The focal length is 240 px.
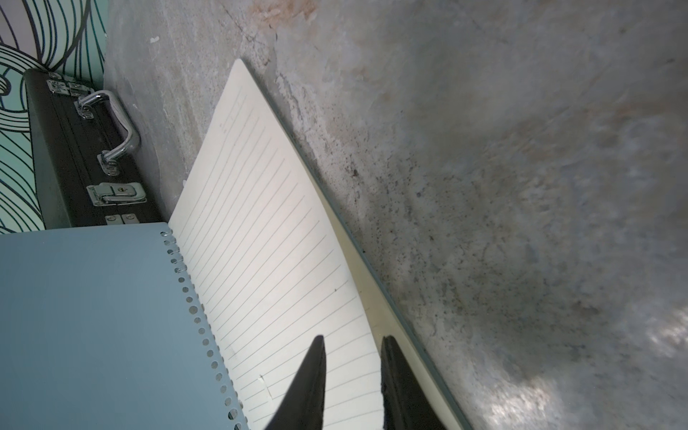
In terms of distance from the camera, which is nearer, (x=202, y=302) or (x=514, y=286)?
(x=514, y=286)

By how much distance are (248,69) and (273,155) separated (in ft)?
0.193

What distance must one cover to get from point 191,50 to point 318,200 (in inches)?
6.88

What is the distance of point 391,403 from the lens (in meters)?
0.074

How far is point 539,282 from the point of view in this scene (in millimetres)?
84

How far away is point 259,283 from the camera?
0.172m

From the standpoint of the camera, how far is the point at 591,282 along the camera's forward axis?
0.077 m

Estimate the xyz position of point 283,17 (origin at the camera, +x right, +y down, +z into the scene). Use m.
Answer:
(-0.038, -0.104, 0.138)

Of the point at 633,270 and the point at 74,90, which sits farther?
the point at 74,90

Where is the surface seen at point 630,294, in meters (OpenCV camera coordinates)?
(0.084, 0.023, 0.072)

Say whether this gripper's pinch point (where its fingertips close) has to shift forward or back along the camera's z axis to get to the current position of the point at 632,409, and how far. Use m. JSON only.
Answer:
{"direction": "back", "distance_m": 0.021}

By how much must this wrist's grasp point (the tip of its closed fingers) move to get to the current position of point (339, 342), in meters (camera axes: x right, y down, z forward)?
(-0.006, 0.017, 0.039)

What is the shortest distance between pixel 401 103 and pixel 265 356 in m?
0.181

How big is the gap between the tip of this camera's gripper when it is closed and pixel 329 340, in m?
0.048

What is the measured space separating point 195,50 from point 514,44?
221 mm

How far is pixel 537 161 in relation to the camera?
81 millimetres

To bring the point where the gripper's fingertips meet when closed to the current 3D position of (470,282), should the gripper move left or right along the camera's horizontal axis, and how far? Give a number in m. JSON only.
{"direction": "right", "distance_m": 0.047}

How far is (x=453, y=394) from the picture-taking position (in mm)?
105

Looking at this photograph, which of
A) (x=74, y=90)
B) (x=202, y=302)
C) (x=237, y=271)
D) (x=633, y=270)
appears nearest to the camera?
(x=633, y=270)

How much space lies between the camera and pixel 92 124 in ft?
0.953

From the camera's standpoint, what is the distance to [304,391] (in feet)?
0.221

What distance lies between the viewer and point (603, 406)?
0.254ft

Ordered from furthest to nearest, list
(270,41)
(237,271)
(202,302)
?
(202,302), (237,271), (270,41)

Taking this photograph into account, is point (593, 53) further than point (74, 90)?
No

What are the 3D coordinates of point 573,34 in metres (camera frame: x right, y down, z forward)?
(0.068, -0.051, 0.074)

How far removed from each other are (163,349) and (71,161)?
21.3cm

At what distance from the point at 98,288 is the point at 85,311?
17 millimetres
